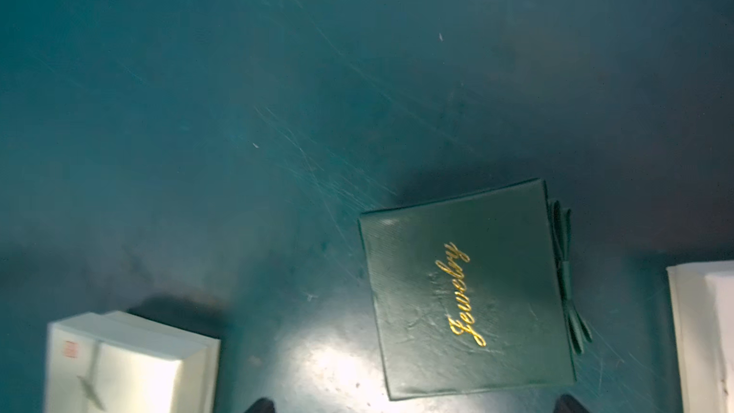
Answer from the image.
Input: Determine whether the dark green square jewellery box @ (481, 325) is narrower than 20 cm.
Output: yes
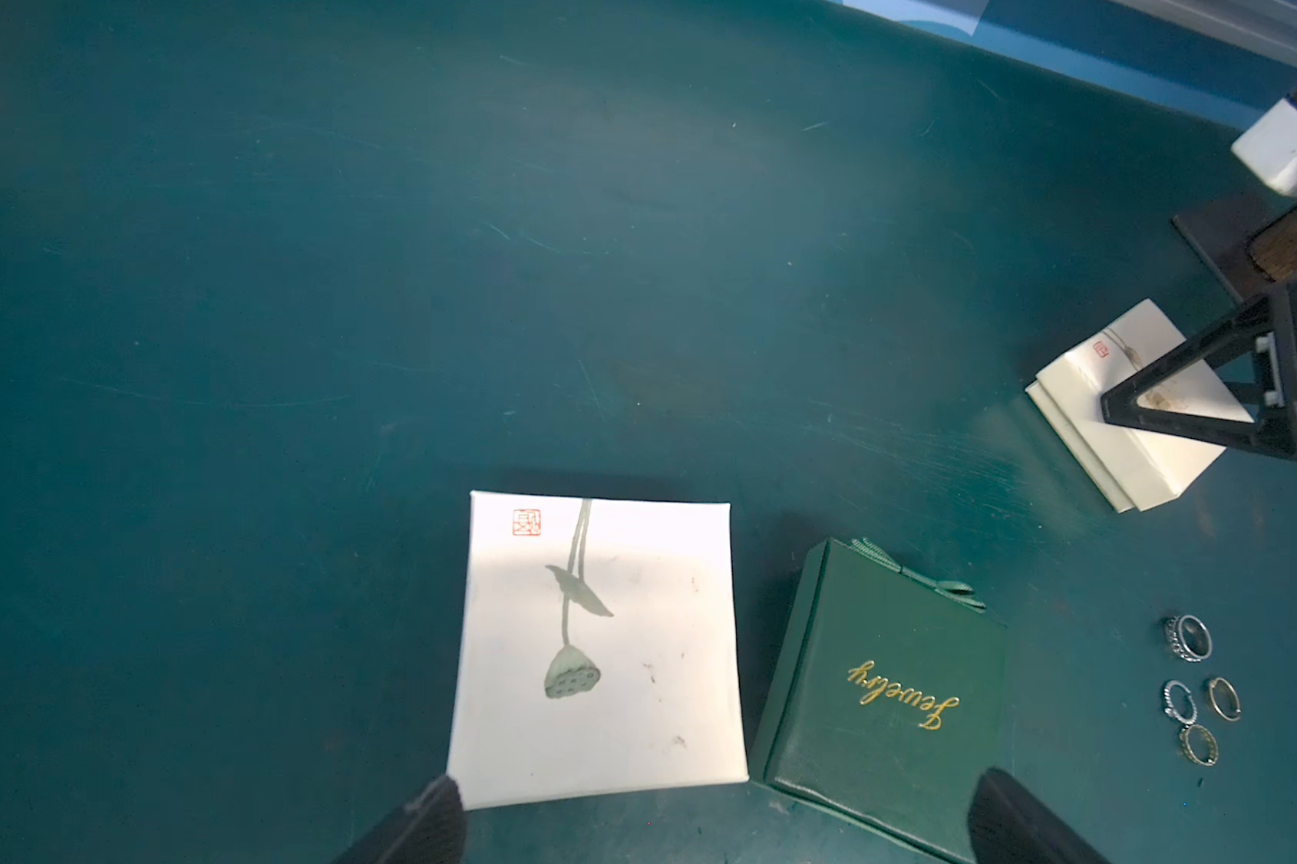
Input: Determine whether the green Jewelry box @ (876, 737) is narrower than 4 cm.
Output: no
